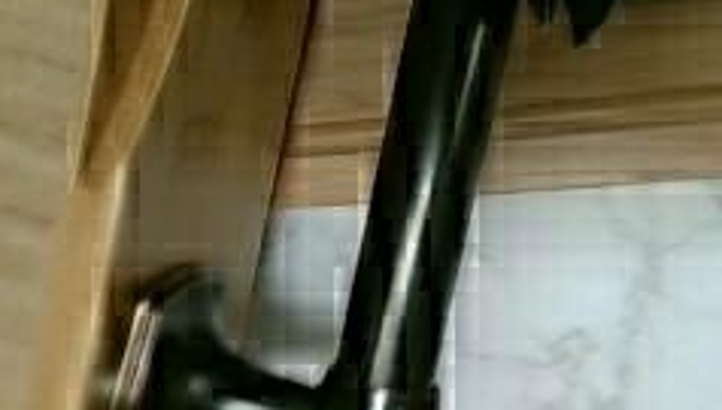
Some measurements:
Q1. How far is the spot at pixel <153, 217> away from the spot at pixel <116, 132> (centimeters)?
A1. around 2.1 centimeters

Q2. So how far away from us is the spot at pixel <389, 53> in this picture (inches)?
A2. around 10.2 inches

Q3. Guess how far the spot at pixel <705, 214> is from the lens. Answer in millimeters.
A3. around 257 millimeters

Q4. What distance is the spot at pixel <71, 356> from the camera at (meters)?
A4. around 0.163 meters

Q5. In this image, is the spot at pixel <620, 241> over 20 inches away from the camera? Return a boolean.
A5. false

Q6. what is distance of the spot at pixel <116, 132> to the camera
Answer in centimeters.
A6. around 16.1 centimeters

